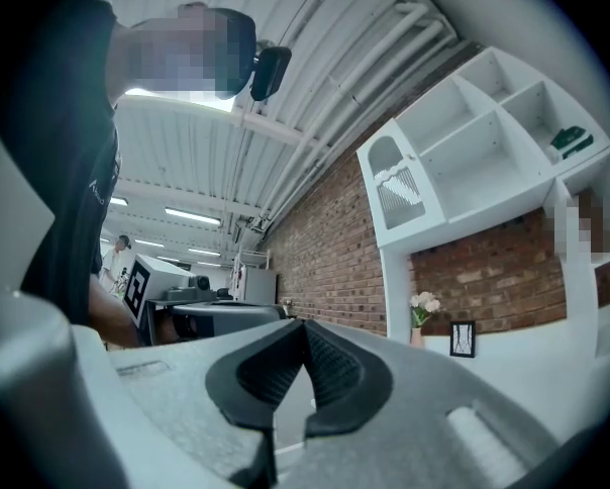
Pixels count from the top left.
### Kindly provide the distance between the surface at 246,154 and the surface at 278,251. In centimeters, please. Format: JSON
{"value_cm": 174.9}

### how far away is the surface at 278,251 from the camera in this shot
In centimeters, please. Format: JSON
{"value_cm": 287.8}

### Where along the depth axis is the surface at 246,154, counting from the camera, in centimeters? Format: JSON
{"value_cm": 197.1}

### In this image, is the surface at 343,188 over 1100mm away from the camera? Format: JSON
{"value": true}

